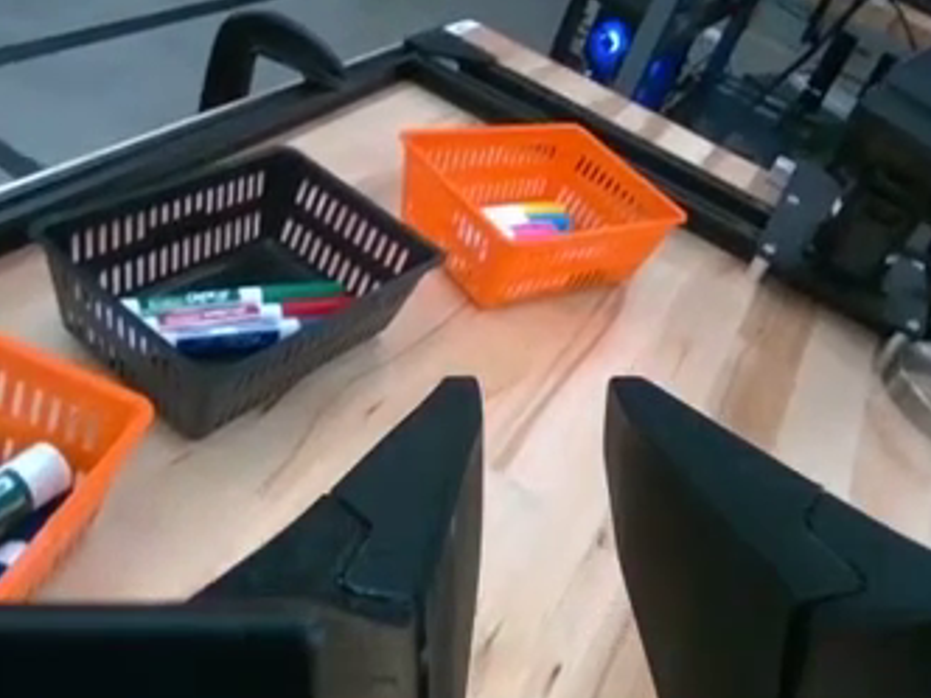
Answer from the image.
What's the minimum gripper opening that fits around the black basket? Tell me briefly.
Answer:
It measures about 16.0 centimeters.
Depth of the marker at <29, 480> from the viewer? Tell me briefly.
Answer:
That's 29.3 centimeters.
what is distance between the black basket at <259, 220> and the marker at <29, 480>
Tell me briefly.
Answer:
Somewhere around 21.2 centimeters.
